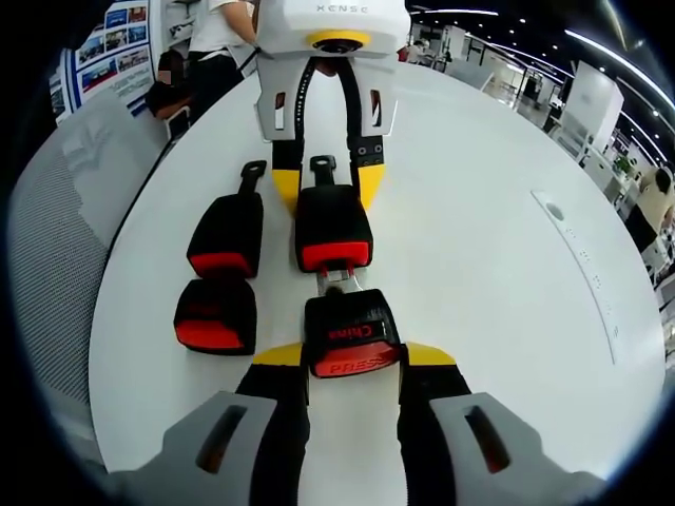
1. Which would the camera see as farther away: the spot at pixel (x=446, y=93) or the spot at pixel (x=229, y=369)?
spot at pixel (x=446, y=93)
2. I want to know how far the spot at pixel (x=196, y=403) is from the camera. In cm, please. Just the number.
10
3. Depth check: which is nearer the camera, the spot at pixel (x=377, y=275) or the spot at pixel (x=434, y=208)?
spot at pixel (x=377, y=275)
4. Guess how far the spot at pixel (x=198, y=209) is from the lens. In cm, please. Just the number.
20
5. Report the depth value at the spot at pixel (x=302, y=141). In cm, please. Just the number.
15
